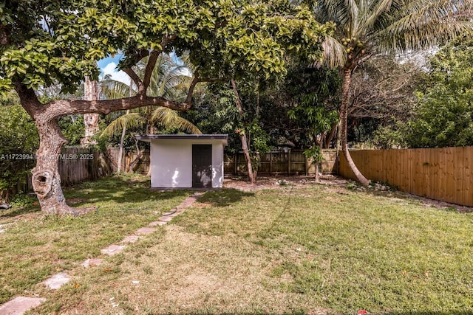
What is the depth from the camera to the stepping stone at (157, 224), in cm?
499.6
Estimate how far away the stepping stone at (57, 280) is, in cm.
277.0
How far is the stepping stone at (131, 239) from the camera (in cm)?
407.4
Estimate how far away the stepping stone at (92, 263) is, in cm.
321.9
